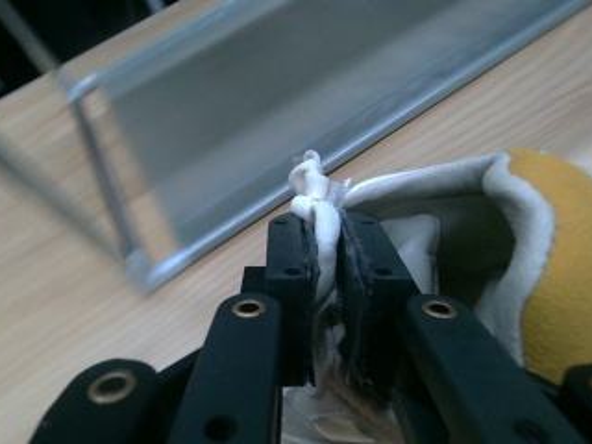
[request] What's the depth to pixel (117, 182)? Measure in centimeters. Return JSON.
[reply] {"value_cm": 29.2}
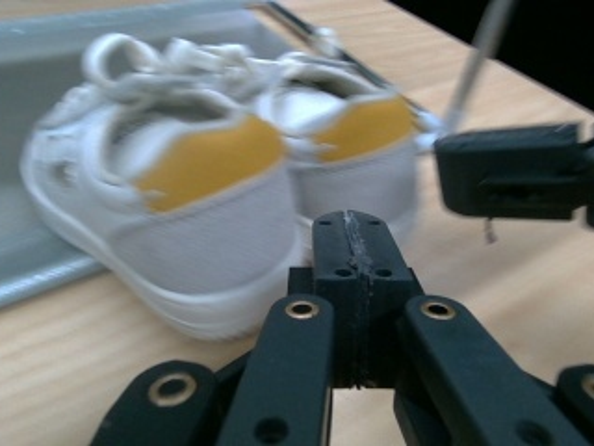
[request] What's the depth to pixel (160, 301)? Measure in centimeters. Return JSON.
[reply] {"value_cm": 13.2}
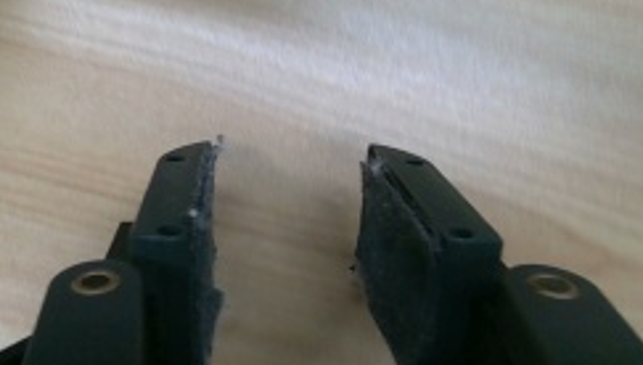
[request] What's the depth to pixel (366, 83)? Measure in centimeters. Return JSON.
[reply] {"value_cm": 12.1}
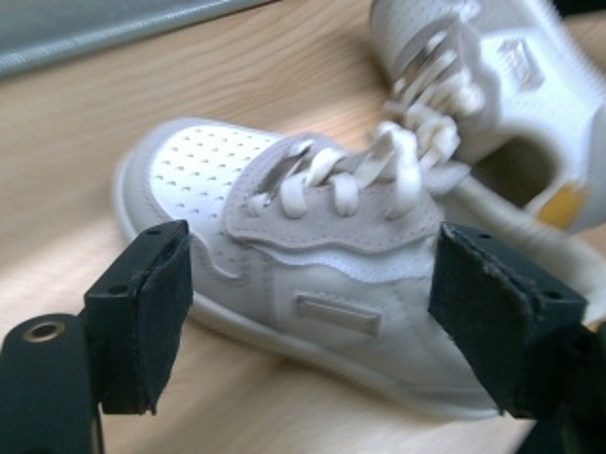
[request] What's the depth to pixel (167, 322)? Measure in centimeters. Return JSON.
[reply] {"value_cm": 8.2}
